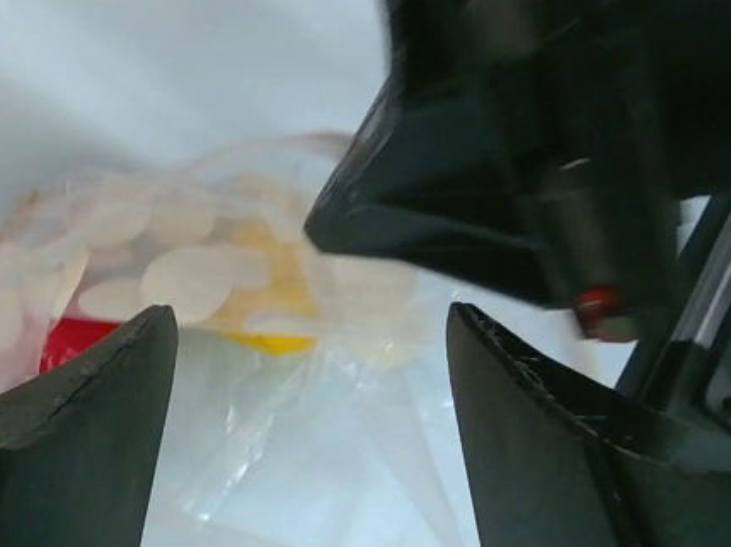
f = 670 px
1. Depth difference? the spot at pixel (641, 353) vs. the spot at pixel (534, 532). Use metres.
0.291
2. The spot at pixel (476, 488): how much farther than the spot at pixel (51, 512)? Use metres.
0.051
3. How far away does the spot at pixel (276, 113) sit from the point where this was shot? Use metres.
0.341
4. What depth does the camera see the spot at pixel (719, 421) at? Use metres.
0.381
